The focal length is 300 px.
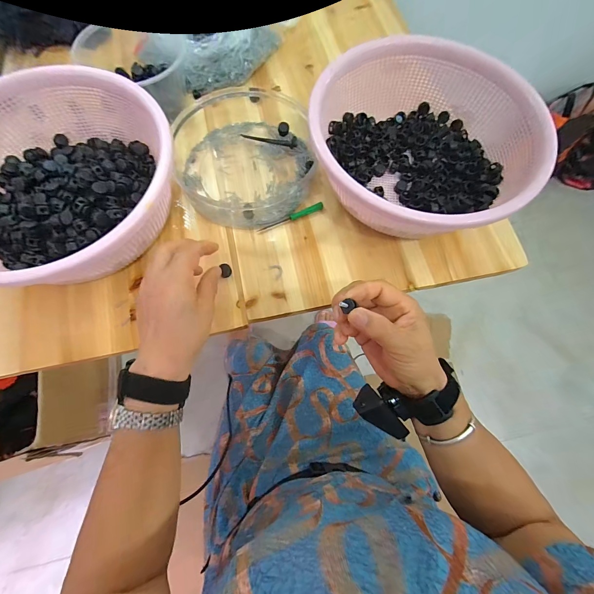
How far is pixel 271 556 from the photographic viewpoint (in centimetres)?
21.3

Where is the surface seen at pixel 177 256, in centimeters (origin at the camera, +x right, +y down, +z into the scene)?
(-11.7, -4.0, 29.2)

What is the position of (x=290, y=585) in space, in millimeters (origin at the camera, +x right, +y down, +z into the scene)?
(-4, 184, 190)

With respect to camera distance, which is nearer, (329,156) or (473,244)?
(329,156)

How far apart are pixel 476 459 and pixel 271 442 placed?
31.5 centimetres

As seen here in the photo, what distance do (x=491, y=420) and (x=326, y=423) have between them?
39.65 inches

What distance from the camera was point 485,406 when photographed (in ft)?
3.873

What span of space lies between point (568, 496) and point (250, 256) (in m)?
1.410

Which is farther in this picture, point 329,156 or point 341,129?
point 341,129

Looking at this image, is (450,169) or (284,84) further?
(284,84)

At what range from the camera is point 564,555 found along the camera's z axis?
0.237 metres

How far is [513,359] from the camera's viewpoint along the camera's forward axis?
112.7 cm

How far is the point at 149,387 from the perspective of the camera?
0.277m

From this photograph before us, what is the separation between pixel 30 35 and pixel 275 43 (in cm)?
41.1

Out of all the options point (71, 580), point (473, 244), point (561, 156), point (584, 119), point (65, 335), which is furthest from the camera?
point (561, 156)

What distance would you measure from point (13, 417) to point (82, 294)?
0.985 metres

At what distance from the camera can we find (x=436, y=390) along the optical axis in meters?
0.287

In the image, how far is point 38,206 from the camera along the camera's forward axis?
351 mm

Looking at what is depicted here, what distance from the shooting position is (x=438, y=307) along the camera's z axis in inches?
47.46

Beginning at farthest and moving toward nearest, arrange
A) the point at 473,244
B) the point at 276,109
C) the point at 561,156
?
the point at 561,156 → the point at 276,109 → the point at 473,244

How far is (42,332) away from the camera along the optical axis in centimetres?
36.7

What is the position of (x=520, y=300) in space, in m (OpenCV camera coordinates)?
(0.906, 0.015, 1.212)

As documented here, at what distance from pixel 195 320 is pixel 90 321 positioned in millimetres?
180
